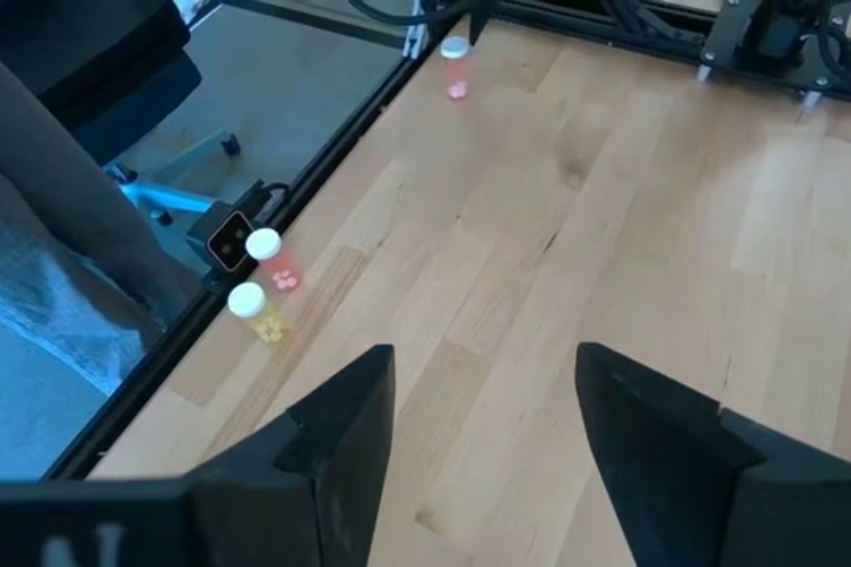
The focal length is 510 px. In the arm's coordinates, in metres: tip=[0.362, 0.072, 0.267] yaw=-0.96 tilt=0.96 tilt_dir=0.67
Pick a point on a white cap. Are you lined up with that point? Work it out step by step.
White cap: at (248, 298)
Going straight down, the gripper lands at: (496, 539)
Error right in the picture ≈ -0.179 m
Error up in the picture ≈ 0.157 m
Picture right, in the arm's axes = (cos(yaw), sin(yaw)) = (cos(-0.96), sin(-0.96)) = (0.574, -0.819)
Picture up, in the arm's axes = (-sin(yaw), cos(yaw)) = (0.819, 0.574)
Move = error right × picture right + error up × picture up = -0.179 × (0.574, -0.819) + 0.157 × (0.819, 0.574) = (0.026, 0.237) m
Target = tip + move = (0.362, 0.072) + (0.026, 0.237) = (0.388, 0.309) m
Length of the move = √(0.026² + 0.237²) = 0.238 m
Lined up (within 0.02 m)? 0.238 ≥ 0.02, so no
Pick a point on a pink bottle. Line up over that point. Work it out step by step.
Pink bottle: at (265, 249)
Going straight down, the gripper lands at: (496, 539)
Error right in the picture ≈ -0.176 m
Error up in the picture ≈ 0.204 m
Picture right, in the arm's axes = (cos(yaw), sin(yaw)) = (cos(-0.96), sin(-0.96)) = (0.574, -0.819)
Picture up, in the arm's axes = (-sin(yaw), cos(yaw)) = (0.819, 0.574)
Move = error right × picture right + error up × picture up = -0.176 × (0.574, -0.819) + 0.204 × (0.819, 0.574) = (0.066, 0.261) m
Target = tip + move = (0.362, 0.072) + (0.066, 0.261) = (0.428, 0.333) m
Length of the move = √(0.066² + 0.261²) = 0.269 m
Lined up before moving (within 0.02 m)? 0.269 ≥ 0.02, so no
